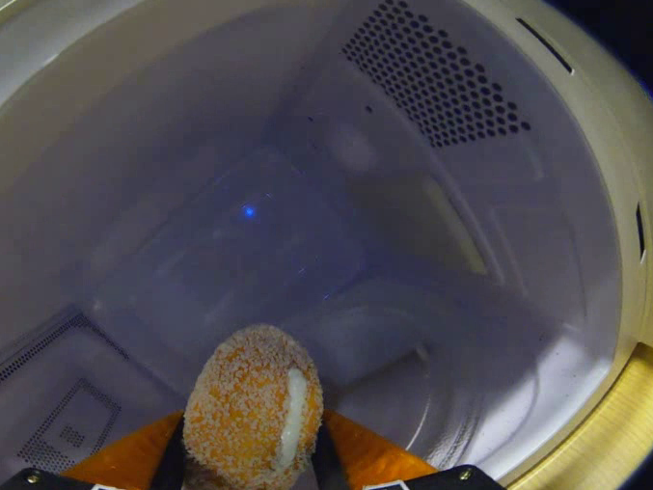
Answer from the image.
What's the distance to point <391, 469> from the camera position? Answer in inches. 3.0in.
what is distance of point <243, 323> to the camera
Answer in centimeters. 30.3cm.
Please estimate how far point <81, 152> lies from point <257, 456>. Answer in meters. 0.183m.
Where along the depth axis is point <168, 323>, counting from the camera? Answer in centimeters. 28.7cm.
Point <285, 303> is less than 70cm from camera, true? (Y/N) Y.
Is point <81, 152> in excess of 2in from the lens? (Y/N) Y.
